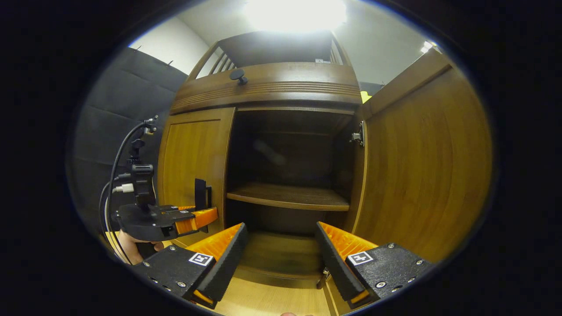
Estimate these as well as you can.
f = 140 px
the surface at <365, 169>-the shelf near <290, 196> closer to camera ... The surface at <365, 169>
